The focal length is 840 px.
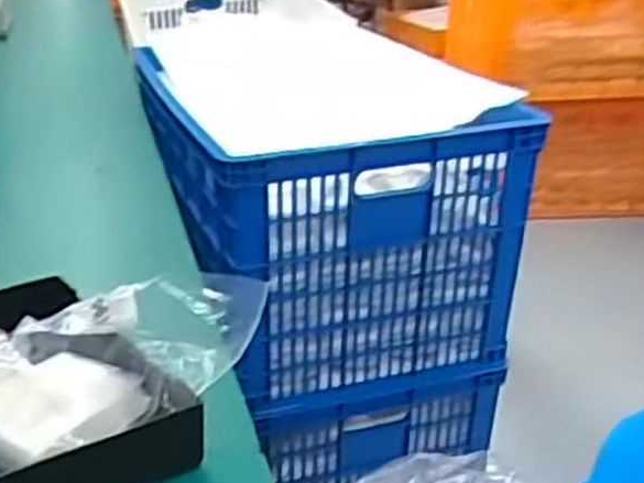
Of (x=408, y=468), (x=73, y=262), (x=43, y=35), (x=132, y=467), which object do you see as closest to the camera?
(x=132, y=467)

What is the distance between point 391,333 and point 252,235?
0.946 ft

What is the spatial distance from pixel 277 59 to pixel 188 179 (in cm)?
83.4

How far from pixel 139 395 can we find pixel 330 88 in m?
1.63

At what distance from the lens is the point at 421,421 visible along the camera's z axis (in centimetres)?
134.6

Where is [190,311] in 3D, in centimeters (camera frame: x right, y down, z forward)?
(-10.0, 5.4, 63.5)

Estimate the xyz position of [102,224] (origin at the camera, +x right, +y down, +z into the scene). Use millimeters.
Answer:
(-387, -28, 1484)

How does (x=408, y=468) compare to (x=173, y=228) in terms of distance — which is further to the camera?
(x=173, y=228)

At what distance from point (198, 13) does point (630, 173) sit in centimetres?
148.9

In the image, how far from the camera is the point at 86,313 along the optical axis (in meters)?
0.61

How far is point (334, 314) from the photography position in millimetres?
1214

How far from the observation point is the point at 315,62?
6.758ft

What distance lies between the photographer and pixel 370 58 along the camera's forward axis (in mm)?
2080

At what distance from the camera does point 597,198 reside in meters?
2.85

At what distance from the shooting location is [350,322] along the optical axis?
1231 millimetres

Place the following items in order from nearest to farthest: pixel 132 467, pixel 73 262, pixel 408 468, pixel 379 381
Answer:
pixel 132 467 → pixel 408 468 → pixel 379 381 → pixel 73 262

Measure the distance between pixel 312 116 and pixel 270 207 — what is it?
117.1 centimetres

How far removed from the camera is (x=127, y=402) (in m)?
0.60

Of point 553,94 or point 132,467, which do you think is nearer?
point 132,467

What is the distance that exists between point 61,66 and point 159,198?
16.11 inches

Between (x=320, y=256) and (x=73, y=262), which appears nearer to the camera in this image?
(x=320, y=256)

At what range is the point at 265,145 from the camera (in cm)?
224.1

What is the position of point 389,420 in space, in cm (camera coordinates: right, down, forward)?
(10.7, 28.5, 132.7)
